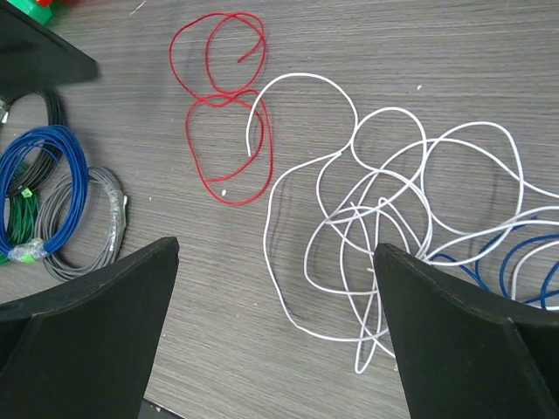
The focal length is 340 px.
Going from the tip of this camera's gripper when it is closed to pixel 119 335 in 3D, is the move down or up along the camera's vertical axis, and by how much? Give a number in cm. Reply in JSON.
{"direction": "down", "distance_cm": 1.8}

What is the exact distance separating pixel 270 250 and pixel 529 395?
0.216m

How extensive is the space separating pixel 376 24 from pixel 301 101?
3.19 inches

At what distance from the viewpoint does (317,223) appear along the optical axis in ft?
0.850

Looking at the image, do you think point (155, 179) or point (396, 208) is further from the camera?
point (155, 179)

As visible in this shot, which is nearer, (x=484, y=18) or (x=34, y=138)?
(x=484, y=18)

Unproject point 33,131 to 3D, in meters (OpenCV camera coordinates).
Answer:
(-0.262, -0.082, 0.359)

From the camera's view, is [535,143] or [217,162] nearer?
[535,143]

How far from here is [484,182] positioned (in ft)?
0.726

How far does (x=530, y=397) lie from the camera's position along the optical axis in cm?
6.1

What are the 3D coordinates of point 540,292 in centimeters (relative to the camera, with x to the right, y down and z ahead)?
(15.4, 5.0, 20.1)

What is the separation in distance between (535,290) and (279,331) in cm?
17.0

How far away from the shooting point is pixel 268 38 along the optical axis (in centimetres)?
29.8

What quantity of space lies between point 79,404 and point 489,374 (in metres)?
0.092

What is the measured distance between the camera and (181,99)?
0.325m

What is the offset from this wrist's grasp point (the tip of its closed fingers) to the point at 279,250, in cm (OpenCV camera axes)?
(0.1, 1.5, 11.8)

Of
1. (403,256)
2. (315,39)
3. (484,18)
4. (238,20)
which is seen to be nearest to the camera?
(403,256)

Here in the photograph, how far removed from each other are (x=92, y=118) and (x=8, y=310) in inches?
13.98

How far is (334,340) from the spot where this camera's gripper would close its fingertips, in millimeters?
111

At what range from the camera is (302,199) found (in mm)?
266

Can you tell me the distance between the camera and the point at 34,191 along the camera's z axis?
0.376 m

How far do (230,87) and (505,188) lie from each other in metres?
0.230

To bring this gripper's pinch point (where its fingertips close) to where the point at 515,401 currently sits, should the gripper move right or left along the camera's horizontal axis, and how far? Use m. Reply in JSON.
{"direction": "right", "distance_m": 0.047}

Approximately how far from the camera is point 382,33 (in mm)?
261

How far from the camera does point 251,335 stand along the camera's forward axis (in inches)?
10.48

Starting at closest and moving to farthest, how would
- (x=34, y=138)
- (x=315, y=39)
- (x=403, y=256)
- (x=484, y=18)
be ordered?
(x=403, y=256)
(x=484, y=18)
(x=315, y=39)
(x=34, y=138)

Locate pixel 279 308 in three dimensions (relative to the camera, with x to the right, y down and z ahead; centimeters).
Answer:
(-0.1, 7.6, 26.1)
